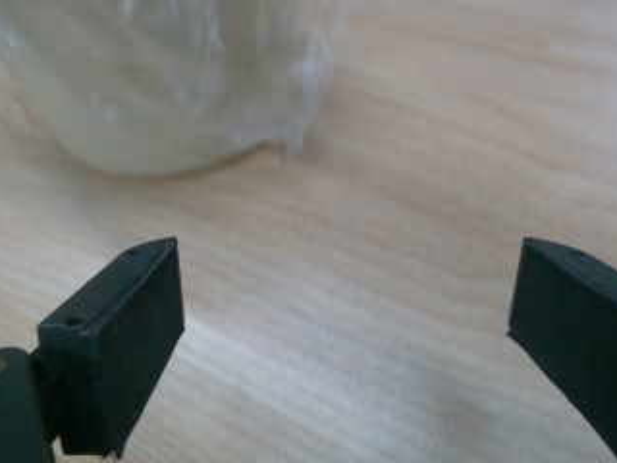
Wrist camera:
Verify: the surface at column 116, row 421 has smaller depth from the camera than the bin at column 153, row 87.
yes

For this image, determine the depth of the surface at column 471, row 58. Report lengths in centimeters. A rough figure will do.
~22 centimeters

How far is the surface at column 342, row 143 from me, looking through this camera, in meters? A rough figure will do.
~0.19 meters

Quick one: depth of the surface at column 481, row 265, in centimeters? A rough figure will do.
~15 centimeters

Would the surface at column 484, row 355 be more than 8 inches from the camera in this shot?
no

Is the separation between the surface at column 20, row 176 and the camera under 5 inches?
no

